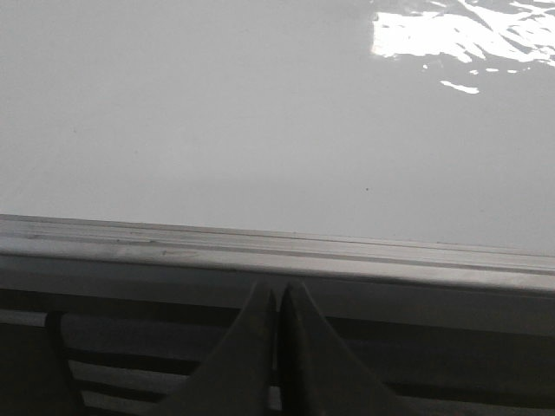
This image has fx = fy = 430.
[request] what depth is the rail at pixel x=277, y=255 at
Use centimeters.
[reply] 20 cm
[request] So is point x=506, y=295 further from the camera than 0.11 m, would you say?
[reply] yes
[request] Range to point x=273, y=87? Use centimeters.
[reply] 21 cm
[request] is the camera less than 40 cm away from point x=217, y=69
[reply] yes
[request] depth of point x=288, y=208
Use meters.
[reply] 0.21 m
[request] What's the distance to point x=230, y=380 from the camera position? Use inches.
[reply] 3 in
